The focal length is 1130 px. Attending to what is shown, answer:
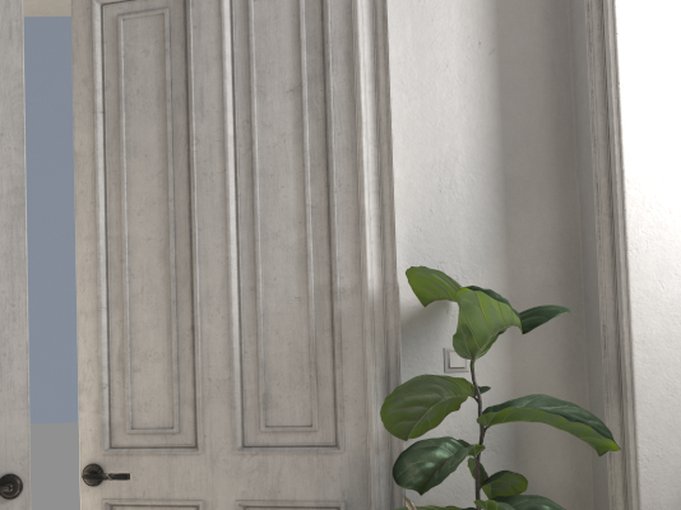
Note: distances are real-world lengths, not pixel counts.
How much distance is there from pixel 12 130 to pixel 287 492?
147 cm

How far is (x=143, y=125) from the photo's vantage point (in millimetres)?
3949

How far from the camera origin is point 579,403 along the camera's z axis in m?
3.72

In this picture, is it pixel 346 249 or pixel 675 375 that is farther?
pixel 346 249

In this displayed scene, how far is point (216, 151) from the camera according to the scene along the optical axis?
151 inches

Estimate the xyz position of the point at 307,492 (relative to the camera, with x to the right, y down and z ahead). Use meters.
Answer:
(-0.11, 0.77, 3.65)

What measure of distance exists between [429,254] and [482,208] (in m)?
0.23

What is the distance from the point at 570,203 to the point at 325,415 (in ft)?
3.47

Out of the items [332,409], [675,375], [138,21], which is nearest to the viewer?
[675,375]

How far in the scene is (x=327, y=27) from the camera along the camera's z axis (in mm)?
3783

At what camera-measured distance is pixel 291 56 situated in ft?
12.6

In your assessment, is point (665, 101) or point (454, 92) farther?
point (454, 92)

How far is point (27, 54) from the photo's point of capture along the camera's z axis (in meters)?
42.0

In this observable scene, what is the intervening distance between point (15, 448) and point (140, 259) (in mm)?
807

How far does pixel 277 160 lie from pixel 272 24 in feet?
1.52

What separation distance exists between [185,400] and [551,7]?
1.79 m

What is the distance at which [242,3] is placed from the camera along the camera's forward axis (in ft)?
12.8

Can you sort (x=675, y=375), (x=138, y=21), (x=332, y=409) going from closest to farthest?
(x=675, y=375)
(x=332, y=409)
(x=138, y=21)

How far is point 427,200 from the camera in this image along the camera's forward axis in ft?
12.2

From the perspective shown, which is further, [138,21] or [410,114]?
[138,21]

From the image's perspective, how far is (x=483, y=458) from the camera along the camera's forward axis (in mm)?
3650

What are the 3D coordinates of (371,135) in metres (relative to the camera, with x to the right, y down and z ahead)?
(0.10, -0.39, 3.71)

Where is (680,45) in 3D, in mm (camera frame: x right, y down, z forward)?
(1005, -621, 3511)
